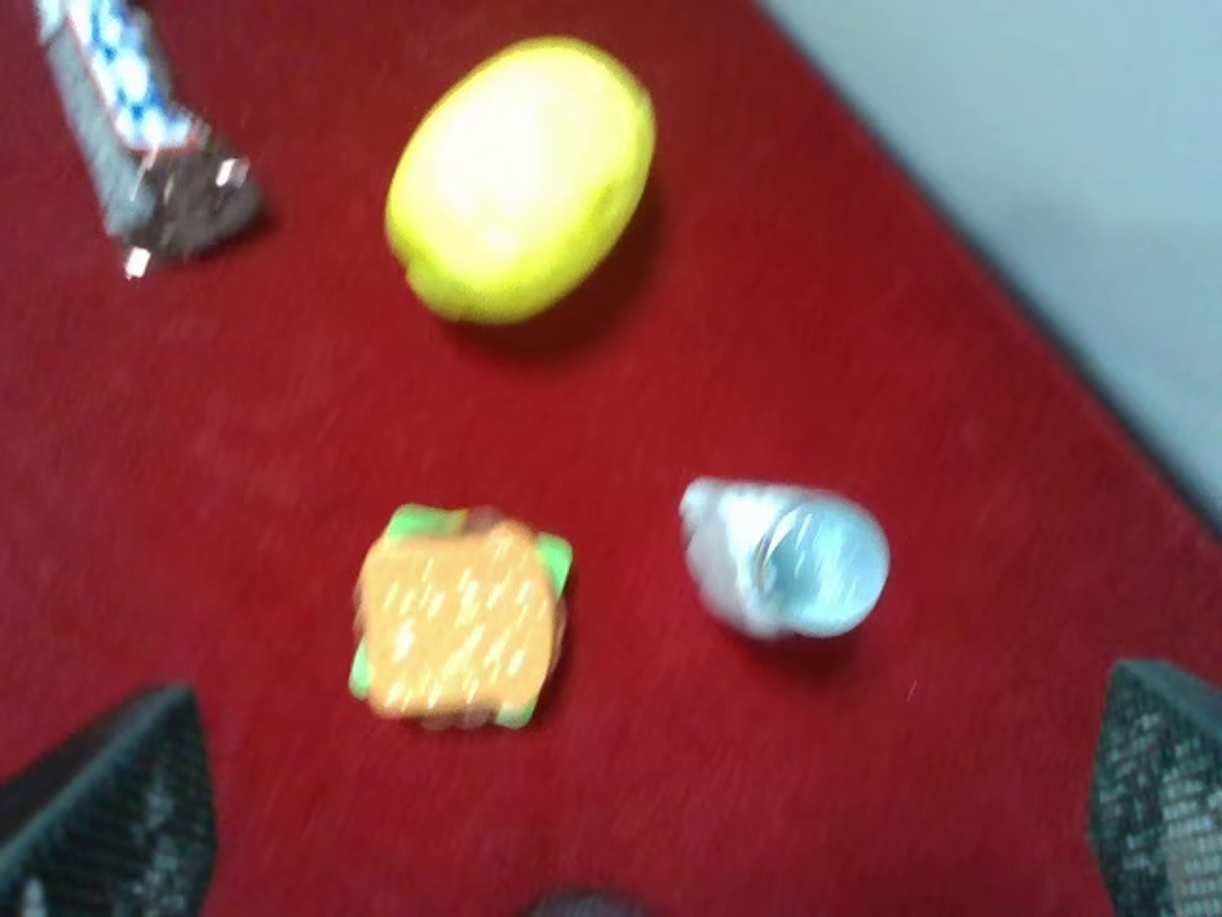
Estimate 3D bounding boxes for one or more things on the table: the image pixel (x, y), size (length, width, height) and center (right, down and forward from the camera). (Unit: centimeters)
clear plastic bottle: [770, 560], [3.8, 3.5, 7.8], [4.4, 2.5, 32.1] cm
toy hamburger: [459, 619], [6.3, 5.6, 3.0], [-4.4, 4.7, 32.9] cm

